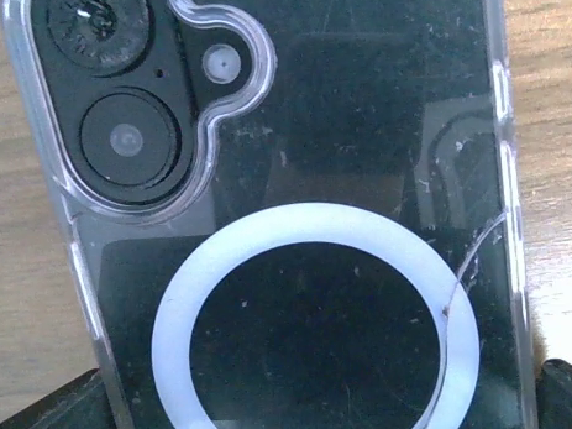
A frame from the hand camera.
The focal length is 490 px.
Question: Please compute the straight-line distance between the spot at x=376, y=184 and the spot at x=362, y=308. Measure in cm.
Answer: 2.1 centimetres

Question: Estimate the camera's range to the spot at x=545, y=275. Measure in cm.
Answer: 8.6 centimetres

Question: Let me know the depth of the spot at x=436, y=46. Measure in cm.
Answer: 7.2 centimetres

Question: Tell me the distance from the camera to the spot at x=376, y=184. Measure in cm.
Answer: 7.6 centimetres

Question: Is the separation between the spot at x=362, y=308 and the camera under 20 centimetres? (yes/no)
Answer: yes

